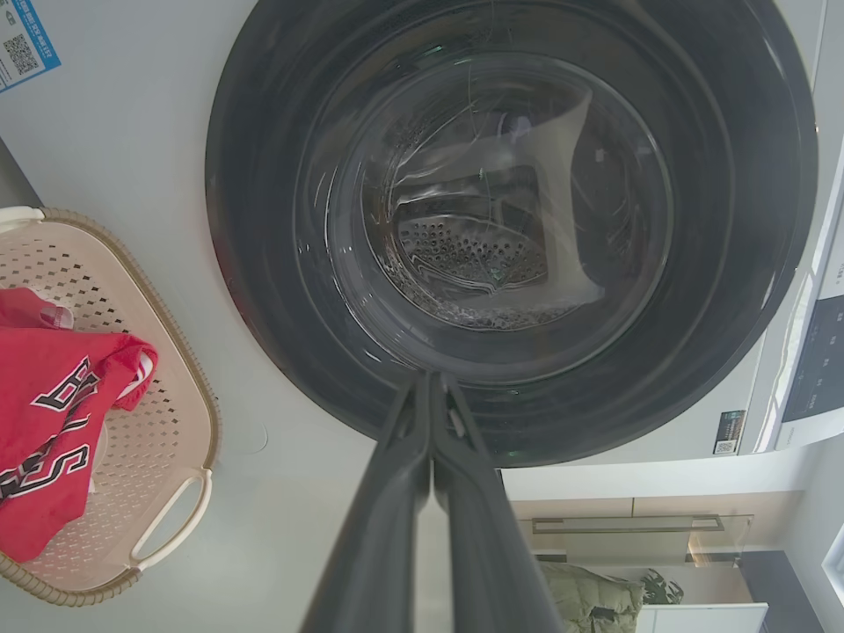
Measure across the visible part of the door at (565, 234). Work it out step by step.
Actual size ≈ 41.3 cm
Opposite edges: (212, 234), (807, 234)
Size in pixels = 807 - 212 = 595 px
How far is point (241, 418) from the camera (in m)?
0.477
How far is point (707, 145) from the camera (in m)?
0.265
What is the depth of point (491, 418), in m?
0.425
